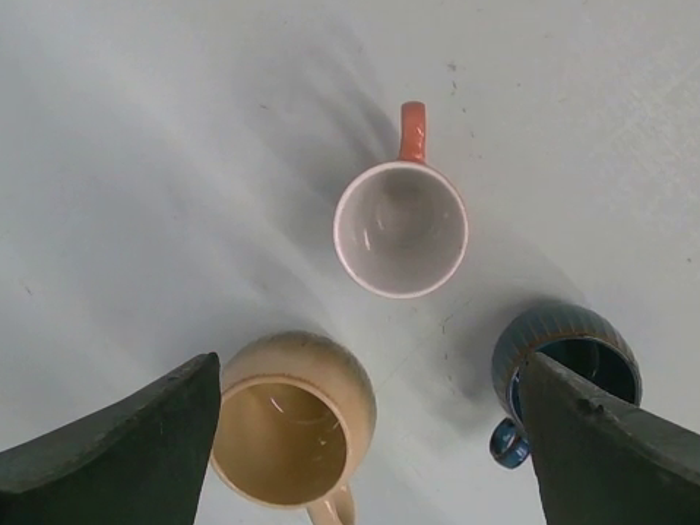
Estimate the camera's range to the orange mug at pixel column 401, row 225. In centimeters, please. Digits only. 37.0
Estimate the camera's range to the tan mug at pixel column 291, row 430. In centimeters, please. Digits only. 39.6
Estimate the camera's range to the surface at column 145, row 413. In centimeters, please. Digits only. 10.2
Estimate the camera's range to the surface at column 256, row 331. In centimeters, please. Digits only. 40.2
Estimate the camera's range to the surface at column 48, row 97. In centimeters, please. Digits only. 38.7
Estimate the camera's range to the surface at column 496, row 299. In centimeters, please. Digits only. 37.4
